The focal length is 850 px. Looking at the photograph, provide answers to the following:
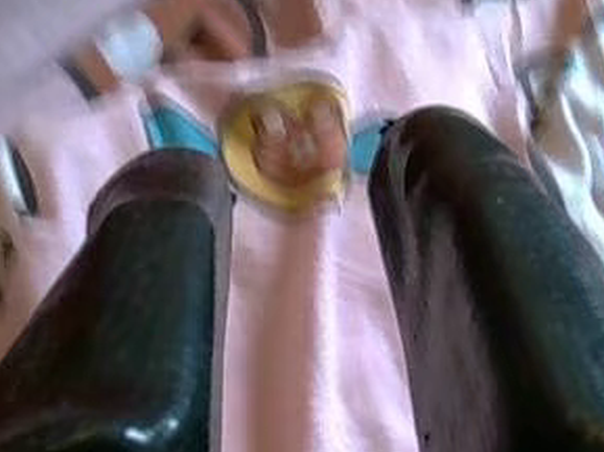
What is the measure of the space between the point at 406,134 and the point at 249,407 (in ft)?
0.806

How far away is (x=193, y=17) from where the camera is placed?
0.503 meters

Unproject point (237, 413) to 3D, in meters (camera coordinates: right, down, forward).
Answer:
(-0.026, 0.074, 0.326)

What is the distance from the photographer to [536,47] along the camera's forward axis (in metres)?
0.490

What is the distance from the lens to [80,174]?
33.5 centimetres

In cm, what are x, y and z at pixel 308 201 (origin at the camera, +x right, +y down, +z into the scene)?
(0.2, -1.0, 37.2)

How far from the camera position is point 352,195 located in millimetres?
379

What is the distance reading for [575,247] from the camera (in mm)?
75

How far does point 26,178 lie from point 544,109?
0.873 ft

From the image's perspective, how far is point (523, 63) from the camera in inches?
18.88

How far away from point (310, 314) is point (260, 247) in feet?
0.124

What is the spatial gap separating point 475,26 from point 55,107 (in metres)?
0.248

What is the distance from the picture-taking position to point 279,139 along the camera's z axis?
1.262ft

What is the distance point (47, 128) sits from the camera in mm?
347

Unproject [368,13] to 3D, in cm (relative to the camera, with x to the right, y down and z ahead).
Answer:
(3.9, -12.5, 50.9)

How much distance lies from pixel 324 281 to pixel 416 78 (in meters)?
0.139

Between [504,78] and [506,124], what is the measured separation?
0.134ft

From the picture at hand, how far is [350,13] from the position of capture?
507 mm
